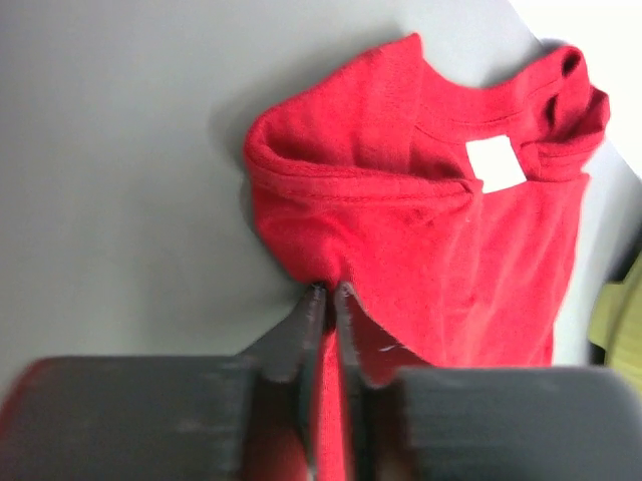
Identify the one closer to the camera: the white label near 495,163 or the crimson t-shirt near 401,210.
The crimson t-shirt
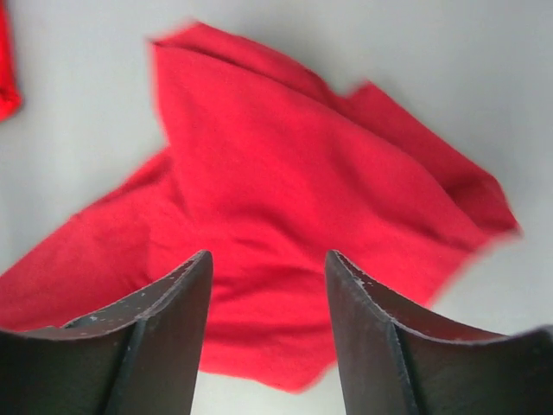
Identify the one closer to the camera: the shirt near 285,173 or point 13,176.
The shirt near 285,173
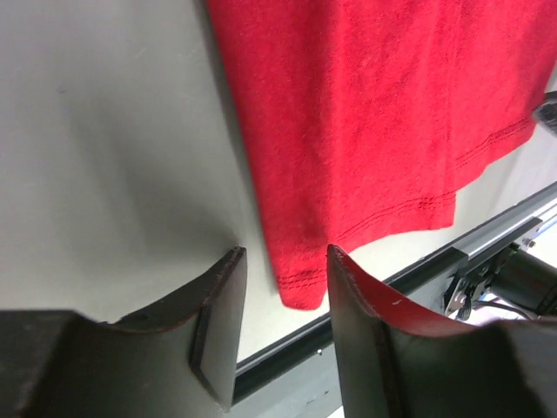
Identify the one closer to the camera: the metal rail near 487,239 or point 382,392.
Point 382,392
